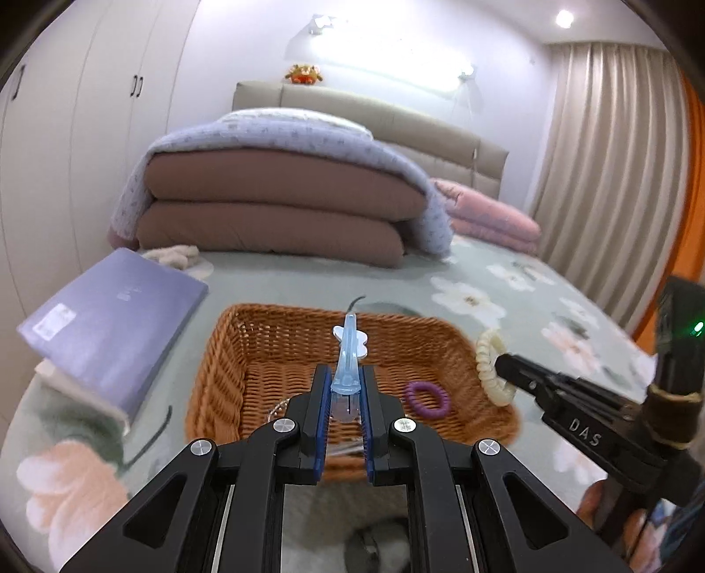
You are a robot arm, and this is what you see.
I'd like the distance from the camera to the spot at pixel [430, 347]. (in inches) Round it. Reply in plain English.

From the viewpoint of this photo, the spot at pixel [430, 347] is 13in away.

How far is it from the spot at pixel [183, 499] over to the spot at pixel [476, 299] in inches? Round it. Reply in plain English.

A string stretched from the spot at pixel [183, 499] to the spot at pixel [476, 299] would measure 25in.

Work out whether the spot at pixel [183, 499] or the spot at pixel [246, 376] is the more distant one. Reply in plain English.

Of the spot at pixel [183, 499] and the spot at pixel [246, 376], the camera is farther from the spot at pixel [246, 376].

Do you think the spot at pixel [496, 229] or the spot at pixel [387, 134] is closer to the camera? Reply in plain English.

Of the spot at pixel [496, 229] and the spot at pixel [387, 134], the one in front from the camera's view is the spot at pixel [496, 229].

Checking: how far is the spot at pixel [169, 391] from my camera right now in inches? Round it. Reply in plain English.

The spot at pixel [169, 391] lies at roughly 9in from the camera.

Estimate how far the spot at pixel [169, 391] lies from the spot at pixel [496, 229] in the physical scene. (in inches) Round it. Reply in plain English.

From the spot at pixel [496, 229] to the spot at pixel [169, 391] it is 55in.

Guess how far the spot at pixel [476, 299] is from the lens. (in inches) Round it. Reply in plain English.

The camera sees the spot at pixel [476, 299] at a depth of 23in.

